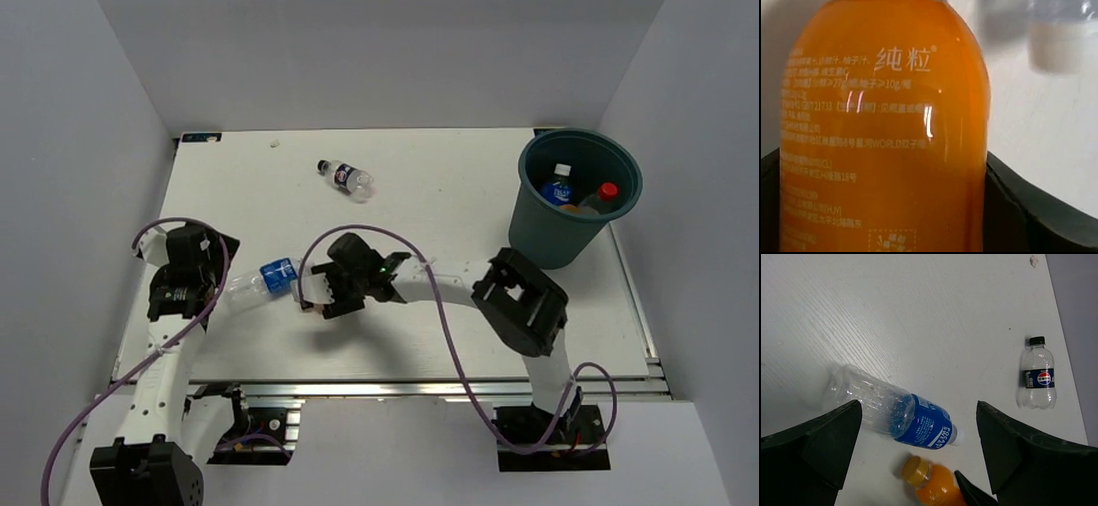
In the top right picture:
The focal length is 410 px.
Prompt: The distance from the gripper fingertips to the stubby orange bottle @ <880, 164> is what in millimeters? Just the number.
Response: 54

